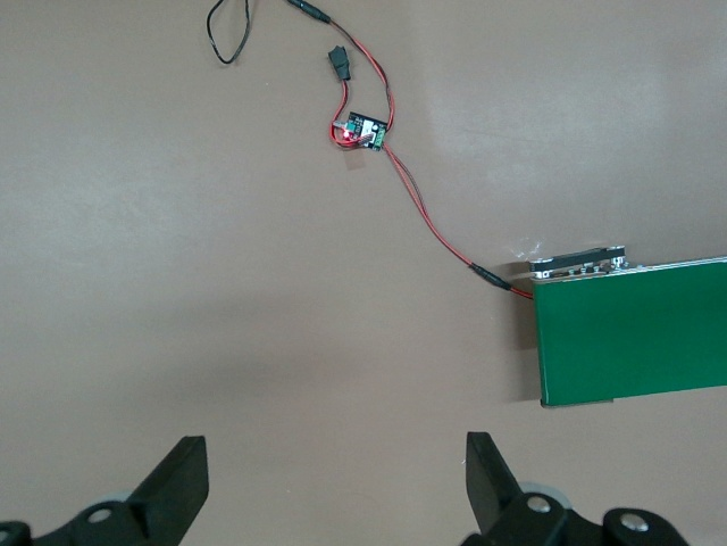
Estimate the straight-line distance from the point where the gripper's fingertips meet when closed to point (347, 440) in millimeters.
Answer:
475

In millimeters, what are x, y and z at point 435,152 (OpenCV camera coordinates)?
(86, -156, 550)

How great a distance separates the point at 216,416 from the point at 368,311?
0.261 m

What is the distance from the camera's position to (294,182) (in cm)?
56.1

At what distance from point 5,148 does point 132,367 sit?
1.075 feet

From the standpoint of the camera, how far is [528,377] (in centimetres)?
58.8

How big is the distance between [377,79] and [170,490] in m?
0.519

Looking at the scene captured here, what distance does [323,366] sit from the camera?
59.5 centimetres

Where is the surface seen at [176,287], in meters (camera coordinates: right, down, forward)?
(-0.254, 0.012, 0.586)

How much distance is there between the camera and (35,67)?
0.548m

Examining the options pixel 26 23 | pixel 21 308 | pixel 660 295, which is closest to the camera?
pixel 660 295

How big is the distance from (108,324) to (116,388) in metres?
0.091

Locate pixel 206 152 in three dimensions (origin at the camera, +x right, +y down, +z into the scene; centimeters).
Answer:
(-20.5, -15.9, 55.9)

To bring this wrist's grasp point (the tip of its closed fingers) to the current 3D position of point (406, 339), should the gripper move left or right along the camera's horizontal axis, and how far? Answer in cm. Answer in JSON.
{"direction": "right", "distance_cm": 6.2}

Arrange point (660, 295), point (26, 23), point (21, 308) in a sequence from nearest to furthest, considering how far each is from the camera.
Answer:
point (660, 295), point (26, 23), point (21, 308)

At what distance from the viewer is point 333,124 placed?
54.3 centimetres

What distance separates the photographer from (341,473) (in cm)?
61.8

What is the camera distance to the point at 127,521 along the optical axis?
101 mm

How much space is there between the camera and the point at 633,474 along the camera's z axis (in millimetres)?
604

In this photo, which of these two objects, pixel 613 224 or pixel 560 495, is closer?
pixel 613 224

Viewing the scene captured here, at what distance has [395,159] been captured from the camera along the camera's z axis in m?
0.552

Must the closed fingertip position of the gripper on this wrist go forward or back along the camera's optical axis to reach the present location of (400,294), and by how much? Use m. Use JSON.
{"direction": "forward", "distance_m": 0.413}

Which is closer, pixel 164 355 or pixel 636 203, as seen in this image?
pixel 636 203

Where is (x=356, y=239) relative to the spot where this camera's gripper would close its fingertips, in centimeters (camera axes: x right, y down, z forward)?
(-0.4, -11.2, 40.5)

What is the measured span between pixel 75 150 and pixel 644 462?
0.867 metres

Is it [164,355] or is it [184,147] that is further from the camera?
[164,355]

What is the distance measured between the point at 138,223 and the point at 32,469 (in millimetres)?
398
